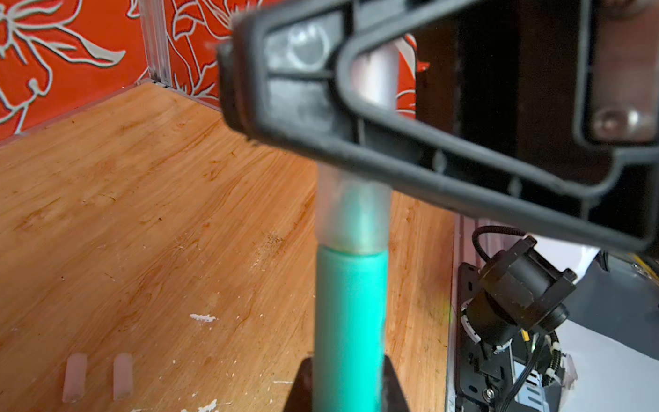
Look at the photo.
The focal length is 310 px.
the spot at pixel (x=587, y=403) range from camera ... 0.40 m
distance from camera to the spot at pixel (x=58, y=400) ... 0.30 m
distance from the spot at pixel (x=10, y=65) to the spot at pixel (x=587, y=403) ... 0.93 m
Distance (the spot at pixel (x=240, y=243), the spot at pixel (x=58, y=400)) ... 0.23 m
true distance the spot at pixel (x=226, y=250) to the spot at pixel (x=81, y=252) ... 0.17 m
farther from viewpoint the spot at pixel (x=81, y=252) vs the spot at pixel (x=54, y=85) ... the spot at pixel (x=54, y=85)
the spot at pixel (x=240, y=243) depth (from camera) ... 0.46 m
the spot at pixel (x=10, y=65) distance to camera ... 0.49 m
